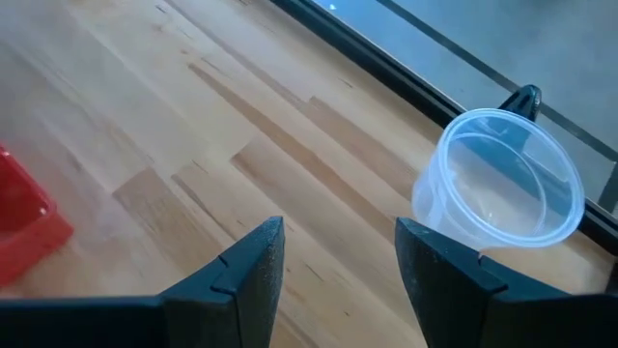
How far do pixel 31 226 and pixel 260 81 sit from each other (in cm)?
22.4

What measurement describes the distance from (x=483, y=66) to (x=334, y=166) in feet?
0.88

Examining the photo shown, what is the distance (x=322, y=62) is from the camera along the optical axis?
352 mm

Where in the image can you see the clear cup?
(502, 184)

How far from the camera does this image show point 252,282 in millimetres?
69

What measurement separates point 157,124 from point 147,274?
137 mm

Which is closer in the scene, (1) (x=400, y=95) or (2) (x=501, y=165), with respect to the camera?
(2) (x=501, y=165)

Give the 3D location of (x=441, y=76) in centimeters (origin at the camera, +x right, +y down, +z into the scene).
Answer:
(15.9, -12.3, 38.8)

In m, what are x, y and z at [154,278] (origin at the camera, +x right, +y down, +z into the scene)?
(-0.121, 0.078, 0.236)

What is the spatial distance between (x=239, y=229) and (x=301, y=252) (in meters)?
0.06

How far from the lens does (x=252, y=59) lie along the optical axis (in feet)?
1.12

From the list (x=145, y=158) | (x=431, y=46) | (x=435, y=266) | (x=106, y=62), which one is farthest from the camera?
(x=431, y=46)

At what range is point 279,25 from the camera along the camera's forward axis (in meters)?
0.37

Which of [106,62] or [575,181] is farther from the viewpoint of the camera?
[106,62]

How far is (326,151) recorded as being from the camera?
30.4 centimetres

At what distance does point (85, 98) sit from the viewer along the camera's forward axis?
0.967 feet

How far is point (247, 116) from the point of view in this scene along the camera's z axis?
310 millimetres

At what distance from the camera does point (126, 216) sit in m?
0.25
